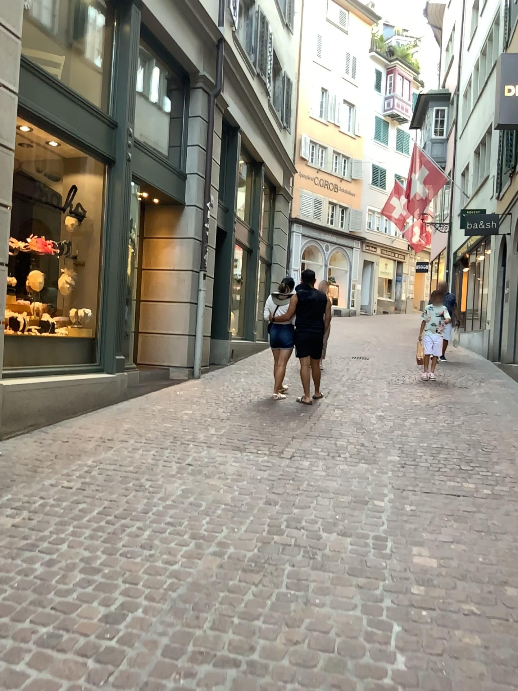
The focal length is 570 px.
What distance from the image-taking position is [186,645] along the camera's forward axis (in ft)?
6.98

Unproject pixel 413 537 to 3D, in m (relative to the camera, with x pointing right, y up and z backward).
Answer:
(0.84, -1.08, -3.12)

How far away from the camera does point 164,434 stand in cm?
495

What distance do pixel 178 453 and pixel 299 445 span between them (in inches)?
41.2

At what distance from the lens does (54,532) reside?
119 inches

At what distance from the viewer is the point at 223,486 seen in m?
3.82

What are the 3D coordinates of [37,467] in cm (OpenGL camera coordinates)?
(-155, -91, -403)

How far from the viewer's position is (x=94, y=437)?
478 cm

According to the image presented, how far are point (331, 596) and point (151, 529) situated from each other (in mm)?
1093

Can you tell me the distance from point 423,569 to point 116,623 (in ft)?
4.74

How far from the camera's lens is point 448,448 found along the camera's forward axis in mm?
4938

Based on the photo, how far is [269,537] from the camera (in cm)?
308

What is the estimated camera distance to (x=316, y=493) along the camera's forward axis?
373cm

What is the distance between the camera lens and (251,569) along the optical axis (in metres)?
2.71

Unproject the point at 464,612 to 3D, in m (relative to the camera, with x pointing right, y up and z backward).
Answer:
(0.86, -1.15, -2.40)

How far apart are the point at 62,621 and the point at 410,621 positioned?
138 centimetres
